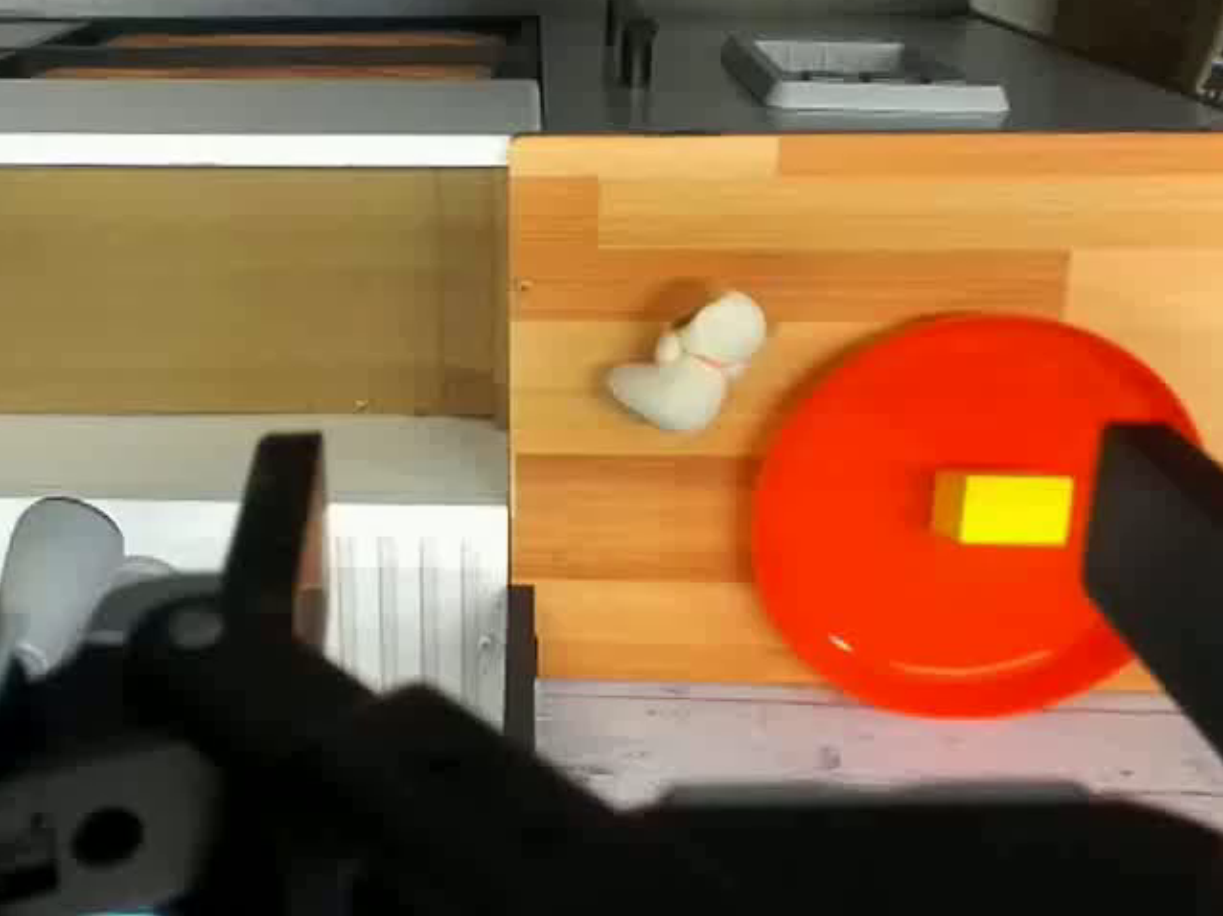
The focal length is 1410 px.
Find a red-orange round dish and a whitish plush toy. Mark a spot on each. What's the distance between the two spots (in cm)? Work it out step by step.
Red-orange round dish: pixel (957, 631), depth ~ 61.3 cm
Whitish plush toy: pixel (668, 391), depth ~ 56.0 cm
Difference across the image ~ 17.1 cm
Depth difference = 61.3 - 56.0 = 5.3 cm
Distance = sqrt(difference across the image**2 + depth difference**2) = sqrt(17.1**2 + 5.3**2) = 17.9 cm
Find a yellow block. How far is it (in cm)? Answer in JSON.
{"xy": [999, 510], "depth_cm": 59.2}
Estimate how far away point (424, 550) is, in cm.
62.8
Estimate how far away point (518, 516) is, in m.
0.618
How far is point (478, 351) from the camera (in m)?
0.694
